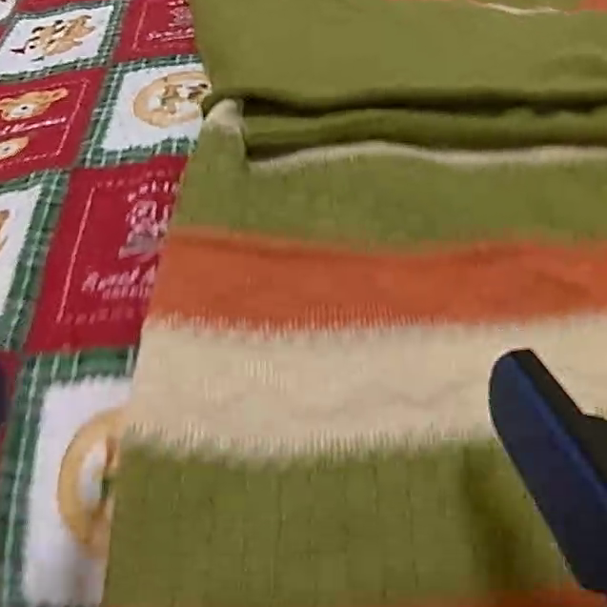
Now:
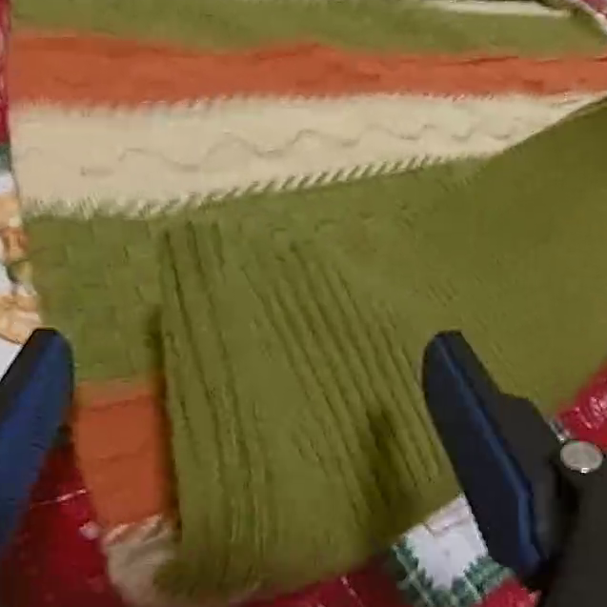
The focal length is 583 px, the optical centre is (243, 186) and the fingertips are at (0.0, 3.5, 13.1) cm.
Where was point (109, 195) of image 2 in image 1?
[213, 436]
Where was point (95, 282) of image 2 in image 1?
[168, 528]
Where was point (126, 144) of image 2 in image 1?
[251, 377]
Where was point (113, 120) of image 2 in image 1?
[247, 345]
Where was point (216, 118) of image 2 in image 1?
[367, 349]
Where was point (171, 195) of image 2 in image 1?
[282, 443]
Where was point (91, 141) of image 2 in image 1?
[214, 369]
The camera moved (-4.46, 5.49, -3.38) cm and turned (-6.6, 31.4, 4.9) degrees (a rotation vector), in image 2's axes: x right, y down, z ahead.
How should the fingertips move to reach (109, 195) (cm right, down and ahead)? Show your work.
In image 1: (213, 436)
Lens distortion: noticeable, but triangulation still works here
Without the rotation = (213, 436) rotated by (6.6, -31.4, -4.9) degrees = (-120, 415)
Disparity in x = -120 − 109 = -229 px
Pixels from centre = -120 − 243 = -363 px
Depth = (focal length × move right − pixels from centre × move ahead) ÷ disparity = (583 × (-4.46) − (-363) × (-3.38)) ÷ (-229) = (-2600.18 − 1226.94) ÷ (-229) = -3827.12 ÷ (-229) = 16.7 cm
Right of the camera = (x − centre x) × depth ÷ focal length = (109 − 243) × 16.7 ÷ 583 = -3.8 cm
Down from the camera = (y − centre y) × depth ÷ focal length = (195 − 186) × 16.7 ÷ 583 = 0.3 cm
Offset = (right, down, depth) − fingertips = (-3.8, 0.3, 16.7) − (0.0, 3.5, 13.1) = (-3.8, -3.2, 3.6) cm
Between the fingers? no
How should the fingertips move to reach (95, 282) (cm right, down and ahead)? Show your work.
In image 1: (168, 528)
Lens distortion: noticeable, but triangulation still works here
Without the rotation = (168, 528) rotated by (6.6, -31.4, -4.9) degrees = (-167, 531)
Disparity in x = -167 − 95 = -262 px
Pixels from centre = -167 − 243 = -410 px
Depth = (focal length × move right − pixels from centre × move ahead) ÷ disparity = (583 × (-4.46) − (-410) × (-3.38)) ÷ (-262) = (-2600.18 − 1385.8) ÷ (-262) = -3985.98 ÷ (-262) = 15.2 cm
Right of the camera ≈ -4.0 cm
Down from the camera ≈ 2.6 cm
Offset = (right, down, depth) − fingertips = (-4.0, 2.6, 15.2) − (0.0, 3.5, 13.1) = (-4.0, -0.9, 2.1) cm
Between the fingers? no
